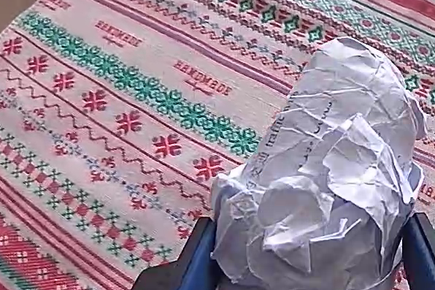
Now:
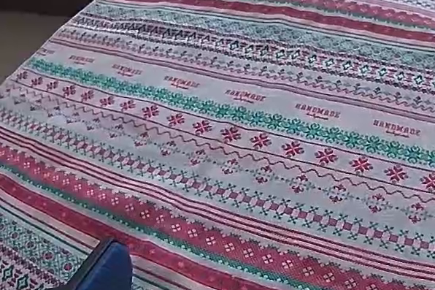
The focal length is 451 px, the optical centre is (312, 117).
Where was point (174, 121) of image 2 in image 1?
hidden
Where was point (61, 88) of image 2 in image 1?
[80, 93]
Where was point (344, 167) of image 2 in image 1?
out of view
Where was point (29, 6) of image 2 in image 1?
out of view
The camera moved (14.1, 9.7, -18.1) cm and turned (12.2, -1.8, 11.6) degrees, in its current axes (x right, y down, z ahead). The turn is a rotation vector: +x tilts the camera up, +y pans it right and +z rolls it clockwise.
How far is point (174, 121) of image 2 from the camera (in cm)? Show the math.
Same point in image 1: hidden, so can't triangulate
Estimated depth ≈ 39.3 cm
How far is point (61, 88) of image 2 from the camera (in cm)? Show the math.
Same point in image 1: (80, 93)
Lens distortion: too large to triangulate
Estimated depth ≈ 43.0 cm
